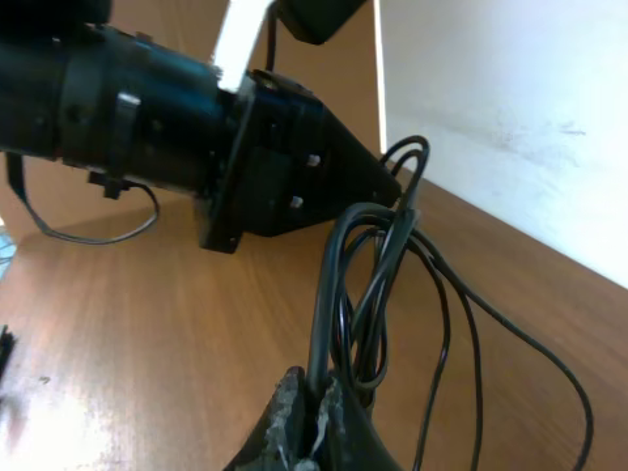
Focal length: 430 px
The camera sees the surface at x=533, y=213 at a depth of 25.0 inches.
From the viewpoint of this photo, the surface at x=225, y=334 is 20.6 inches away.
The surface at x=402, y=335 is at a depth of 19.2 inches.
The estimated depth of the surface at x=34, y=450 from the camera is 15.9 inches.
